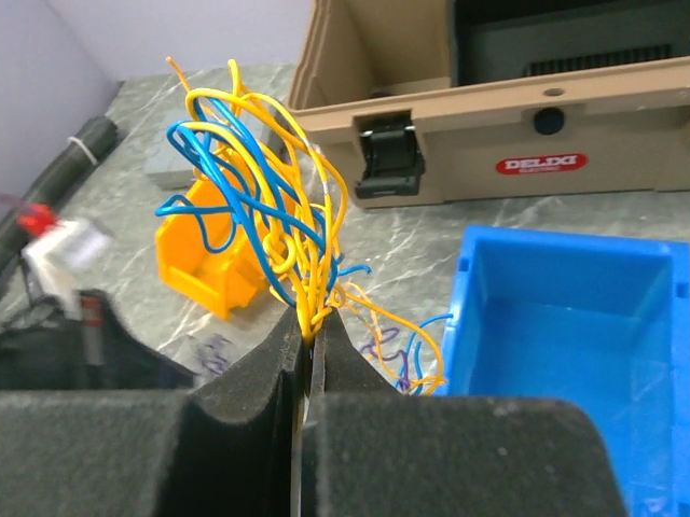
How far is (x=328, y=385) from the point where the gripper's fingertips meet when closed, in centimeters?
6.7

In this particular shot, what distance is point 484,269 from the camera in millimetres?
410

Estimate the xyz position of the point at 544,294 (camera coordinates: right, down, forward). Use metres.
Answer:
(0.178, 0.032, 0.421)

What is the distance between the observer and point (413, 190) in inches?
14.62

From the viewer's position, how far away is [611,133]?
1.274 ft

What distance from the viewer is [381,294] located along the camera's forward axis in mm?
501

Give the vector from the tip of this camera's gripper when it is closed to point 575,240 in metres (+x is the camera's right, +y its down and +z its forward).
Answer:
(0.180, -0.031, 0.200)

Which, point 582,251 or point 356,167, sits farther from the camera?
point 356,167

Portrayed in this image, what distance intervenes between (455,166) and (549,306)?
0.158m

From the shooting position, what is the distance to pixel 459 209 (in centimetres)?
52.1

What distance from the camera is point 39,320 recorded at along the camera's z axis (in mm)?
322

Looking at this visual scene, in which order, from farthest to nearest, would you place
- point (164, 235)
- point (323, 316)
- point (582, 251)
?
point (164, 235)
point (582, 251)
point (323, 316)

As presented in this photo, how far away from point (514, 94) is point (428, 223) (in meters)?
0.195

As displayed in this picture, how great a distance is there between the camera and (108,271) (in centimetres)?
64.2

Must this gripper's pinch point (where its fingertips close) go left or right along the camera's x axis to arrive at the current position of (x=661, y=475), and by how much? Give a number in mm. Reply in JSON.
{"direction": "right", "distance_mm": 203}

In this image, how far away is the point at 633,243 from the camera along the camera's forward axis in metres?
0.335

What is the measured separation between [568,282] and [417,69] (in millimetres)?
347

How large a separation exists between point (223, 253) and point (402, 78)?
1.071 feet

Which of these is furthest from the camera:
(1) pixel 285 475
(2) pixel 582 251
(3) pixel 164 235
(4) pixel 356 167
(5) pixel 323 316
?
(3) pixel 164 235

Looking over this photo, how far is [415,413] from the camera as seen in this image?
0.107ft

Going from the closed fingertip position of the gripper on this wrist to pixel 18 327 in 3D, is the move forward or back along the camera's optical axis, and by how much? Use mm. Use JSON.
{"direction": "forward", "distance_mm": 163}

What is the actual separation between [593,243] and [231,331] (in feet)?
1.238

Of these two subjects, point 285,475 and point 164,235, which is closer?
point 285,475

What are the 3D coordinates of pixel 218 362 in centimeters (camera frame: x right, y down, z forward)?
(-14.2, 11.6, 52.0)

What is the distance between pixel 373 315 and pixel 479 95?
235 mm

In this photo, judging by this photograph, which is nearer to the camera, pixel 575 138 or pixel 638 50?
pixel 575 138

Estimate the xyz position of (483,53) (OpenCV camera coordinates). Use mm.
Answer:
(154, -229, 522)
